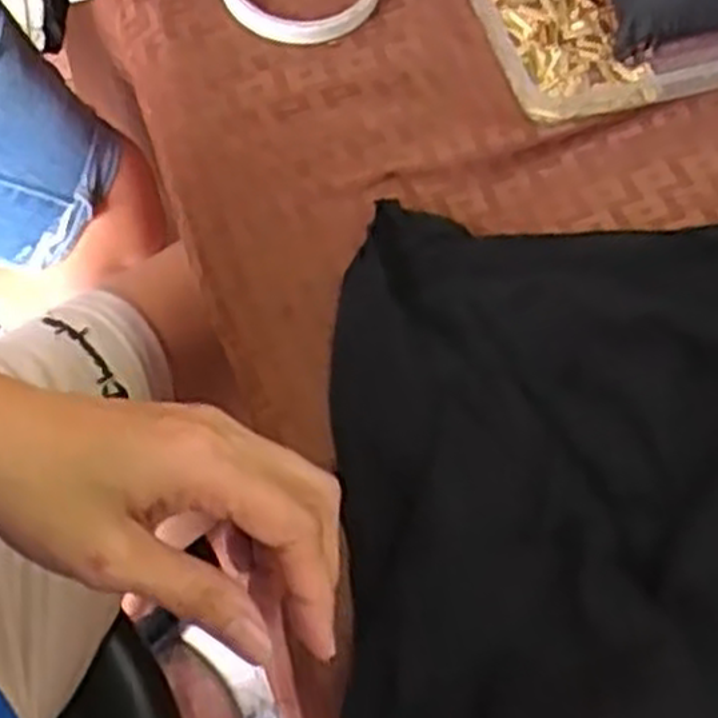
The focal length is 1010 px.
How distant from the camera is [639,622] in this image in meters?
0.40

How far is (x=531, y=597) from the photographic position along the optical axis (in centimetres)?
39.6

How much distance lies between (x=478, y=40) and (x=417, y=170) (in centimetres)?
8.4

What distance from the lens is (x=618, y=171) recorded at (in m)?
0.51

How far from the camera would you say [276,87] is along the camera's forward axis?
483mm

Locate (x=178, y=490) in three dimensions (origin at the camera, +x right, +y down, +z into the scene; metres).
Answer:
(-0.059, 0.042, 0.329)

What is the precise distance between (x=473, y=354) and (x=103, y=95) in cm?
48.3

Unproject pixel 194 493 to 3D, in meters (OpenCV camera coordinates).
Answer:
(-0.054, 0.043, 0.331)

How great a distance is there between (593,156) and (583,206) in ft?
0.09

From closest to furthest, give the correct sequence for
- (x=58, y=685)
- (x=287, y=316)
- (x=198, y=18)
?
1. (x=287, y=316)
2. (x=198, y=18)
3. (x=58, y=685)

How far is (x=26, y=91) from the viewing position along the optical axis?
0.69 meters

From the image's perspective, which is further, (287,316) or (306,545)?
(287,316)

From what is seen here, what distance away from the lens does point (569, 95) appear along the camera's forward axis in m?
0.50

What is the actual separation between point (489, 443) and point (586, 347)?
64 millimetres

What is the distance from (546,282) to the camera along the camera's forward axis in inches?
18.02

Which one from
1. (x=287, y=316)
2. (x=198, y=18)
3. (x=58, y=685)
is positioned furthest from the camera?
(x=58, y=685)

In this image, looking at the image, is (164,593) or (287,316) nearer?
(164,593)

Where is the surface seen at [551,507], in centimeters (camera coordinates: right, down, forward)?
(7.4, 5.7, 41.5)

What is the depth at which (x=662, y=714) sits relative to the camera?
39.2cm

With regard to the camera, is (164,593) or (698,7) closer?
(164,593)

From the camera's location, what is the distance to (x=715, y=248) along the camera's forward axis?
0.47 meters

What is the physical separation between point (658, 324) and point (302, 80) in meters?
0.20

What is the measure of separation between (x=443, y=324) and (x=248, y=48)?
6.78 inches
